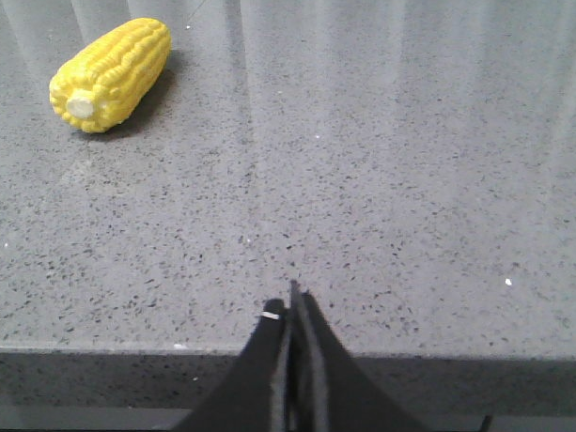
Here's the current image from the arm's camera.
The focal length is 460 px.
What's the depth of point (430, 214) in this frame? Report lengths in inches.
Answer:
8.9 in
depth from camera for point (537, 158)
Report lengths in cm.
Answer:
26.3 cm
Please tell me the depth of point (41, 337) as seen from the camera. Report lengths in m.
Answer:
0.174 m
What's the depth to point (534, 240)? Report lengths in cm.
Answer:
20.7 cm
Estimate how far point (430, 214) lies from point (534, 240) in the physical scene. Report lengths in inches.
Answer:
1.8 in
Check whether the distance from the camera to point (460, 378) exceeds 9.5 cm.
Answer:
yes
